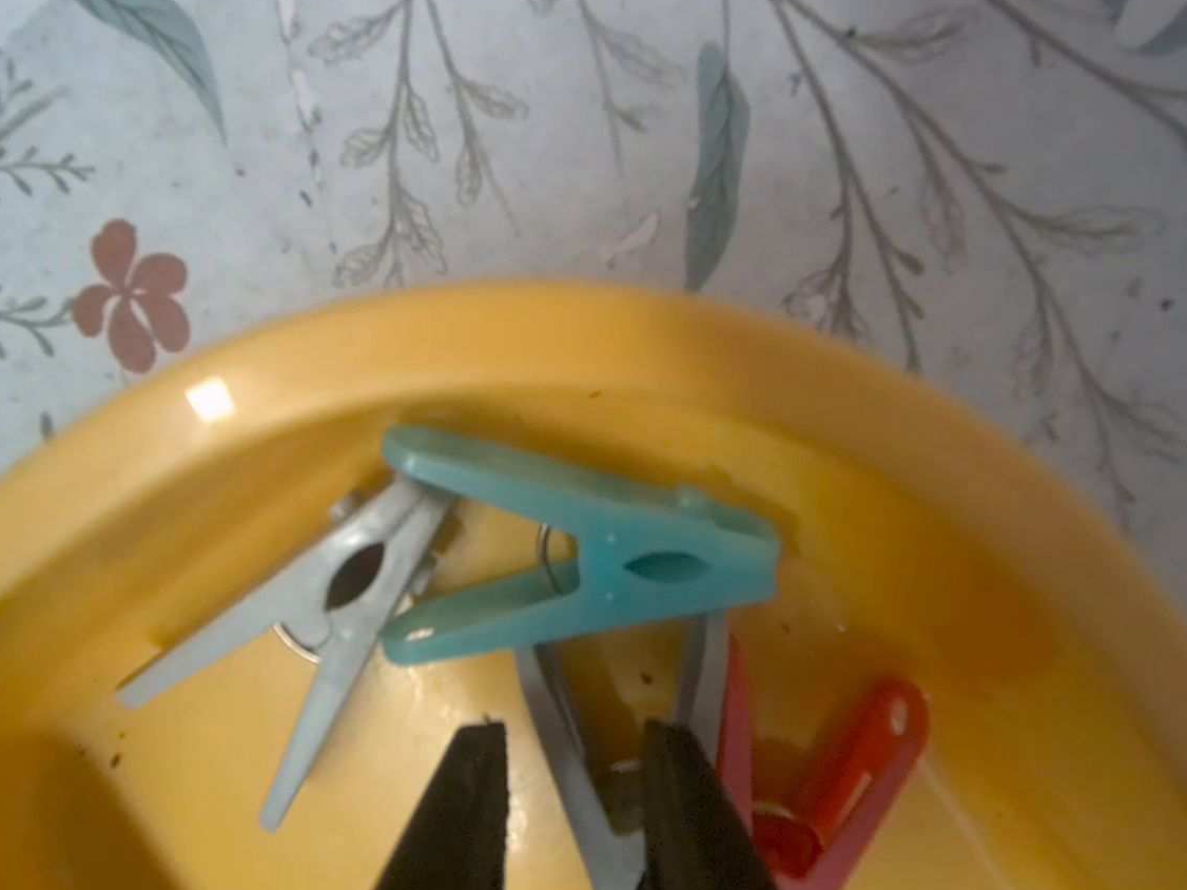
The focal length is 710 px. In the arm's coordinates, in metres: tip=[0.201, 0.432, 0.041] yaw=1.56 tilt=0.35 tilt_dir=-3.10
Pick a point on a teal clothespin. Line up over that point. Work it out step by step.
Teal clothespin: pixel (599, 565)
Where the gripper would land: (576, 744)
Offset right in the image ≈ 0.004 m
Offset up in the image ≈ 0.026 m
Image right, in the arm's axes = (cos(yaw), sin(yaw)) = (cos(1.56), sin(1.56)) = (0.011, 1.000)
Image up, in the arm's axes = (-sin(yaw), cos(yaw)) = (-1.000, 0.011)
Move = offset right × image right + offset up × image up = 0.004 × (0.011, 1.000) + 0.026 × (-1.000, 0.011) = (-0.026, 0.004) m
Goal = tip + move = (0.201, 0.432) + (-0.026, 0.004) = (0.175, 0.436) m
Distance to move = √((-0.026)² + 0.004²) = 0.026 m
Lined up before the move (within 0.02 m)? 0.026 ≥ 0.02, so no
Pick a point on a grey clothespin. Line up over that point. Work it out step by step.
Grey clothespin: pixel (602, 845)
Where the gripper would land: (576, 744)
Offset right in the image ≈ 0.004 m
Offset up in the image ≈ -0.013 m
Image right, in the arm's axes = (cos(yaw), sin(yaw)) = (cos(1.56), sin(1.56)) = (0.011, 1.000)
Image up, in the arm's axes = (-sin(yaw), cos(yaw)) = (-1.000, 0.011)
Move = offset right × image right + offset up × image up = 0.004 × (0.011, 1.000) + (-0.013) × (-1.000, 0.011) = (0.013, 0.004) m
Goal = tip + move = (0.201, 0.432) + (0.013, 0.004) = (0.214, 0.436) m
Distance to move = √(0.013² + 0.004²) = 0.014 m
Lined up before the move (within 0.02 m)? 0.014 < 0.02, so yes
